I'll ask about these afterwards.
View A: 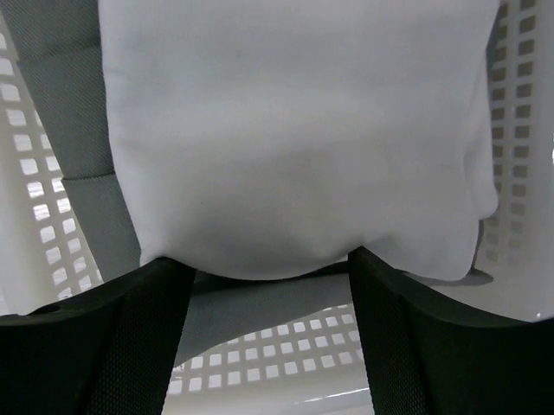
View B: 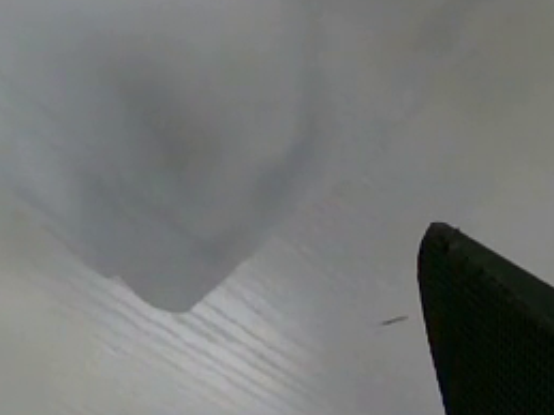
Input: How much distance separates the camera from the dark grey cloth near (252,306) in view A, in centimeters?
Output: Estimated at 15.3 cm.
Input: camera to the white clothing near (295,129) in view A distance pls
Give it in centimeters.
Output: The white clothing near (295,129) in view A sits about 12.1 cm away.
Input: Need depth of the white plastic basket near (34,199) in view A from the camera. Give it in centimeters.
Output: Close to 14.5 cm.
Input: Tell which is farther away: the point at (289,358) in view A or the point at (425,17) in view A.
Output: The point at (289,358) in view A, it's more distant.
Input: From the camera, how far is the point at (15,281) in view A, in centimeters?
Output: The point at (15,281) in view A sits about 14.2 cm away.
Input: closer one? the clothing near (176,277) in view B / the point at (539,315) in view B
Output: Closer: the point at (539,315) in view B
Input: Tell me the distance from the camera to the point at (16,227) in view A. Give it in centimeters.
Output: Looks like 13.9 cm.
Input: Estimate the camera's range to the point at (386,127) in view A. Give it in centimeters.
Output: It's about 12.9 cm away.
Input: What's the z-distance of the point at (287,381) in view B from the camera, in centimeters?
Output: Maybe 27.2 cm.
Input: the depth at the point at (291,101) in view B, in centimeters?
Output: The camera is 22.5 cm from the point at (291,101) in view B.
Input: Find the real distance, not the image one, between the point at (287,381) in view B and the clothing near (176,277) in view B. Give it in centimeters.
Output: That's roughly 5.4 cm.
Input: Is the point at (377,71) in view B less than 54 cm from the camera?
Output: yes
